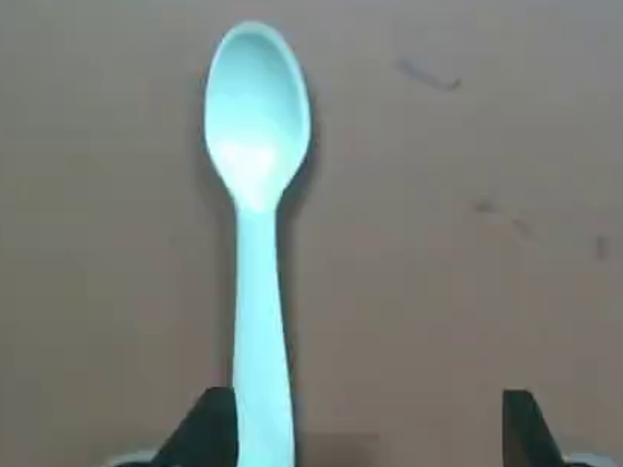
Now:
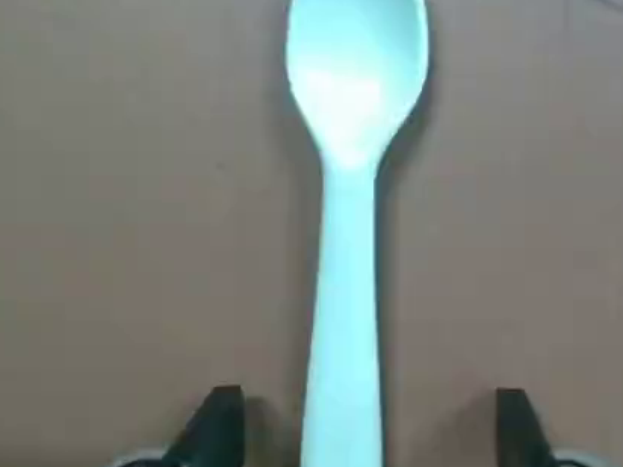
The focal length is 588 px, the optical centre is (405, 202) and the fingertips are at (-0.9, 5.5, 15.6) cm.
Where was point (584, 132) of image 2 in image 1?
[427, 176]
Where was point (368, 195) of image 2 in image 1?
[269, 230]
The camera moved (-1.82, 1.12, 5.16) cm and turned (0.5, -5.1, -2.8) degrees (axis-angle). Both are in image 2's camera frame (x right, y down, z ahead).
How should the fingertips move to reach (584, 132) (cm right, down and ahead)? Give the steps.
Same point in image 1: (427, 176)
Lens distortion: small
Corrected for the turn = (427, 176) rotated by (-0.5, 5.1, 2.8) degrees = (481, 183)
Disparity in x = 481 - 584 = -103 px
Pixels from centre = 481 - 405 = 76 px
Depth = (focal length · move right - pixels from centre · move ahead) / disparity = (588 · (-1.82) - 76 · 5.16) / (-103) = (-1070.16 - 392.16) / (-103) = -1462.32 / (-103) = 14.2 cm
Right of the camera = (x - centre x) · depth / focal length = (584 - 405) · 14.2 / 588 = 4.3 cm
Down from the camera = (y - centre y) · depth / focal length = (132 - 202) · 14.2 / 588 = -1.7 cm
From the fingertips = (right, down, depth) - fingertips = (4.3, -1.7, 14.2) - (-0.9, 5.5, 15.6) = (5.2, -7.2, -1.4) cm
Would the fingertips close on that exact spot? no
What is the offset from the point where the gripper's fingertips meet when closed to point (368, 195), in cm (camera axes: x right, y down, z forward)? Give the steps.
Same point in image 1: (269, 230)
Lens distortion: small
Corrected for the turn = (269, 230) rotated by (-0.5, 5.1, 2.8) degrees = (322, 229)
Disparity in x = 322 - 368 = -46 px
Pixels from centre = 322 - 405 = -83 px
Depth = (focal length · move right - pixels from centre · move ahead) / disparity = (588 · (-1.82) - (-83) · 5.16) / (-46) = (-1070.16 - (-428.28)) / (-46) = -641.88 / (-46) = 14.0 cm
Right of the camera = (x - centre x) · depth / focal length = (368 - 405) · 14.0 / 588 = -0.9 cm
Down from the camera = (y - centre y) · depth / focal length = (195 - 202) · 14.0 / 588 = -0.2 cm
From the fingertips = (right, down, depth) - fingertips = (-0.9, -0.2, 14.0) - (-0.9, 5.5, 15.6) = (0.0, -5.7, -1.6) cm
Would the fingertips close on that exact spot? no
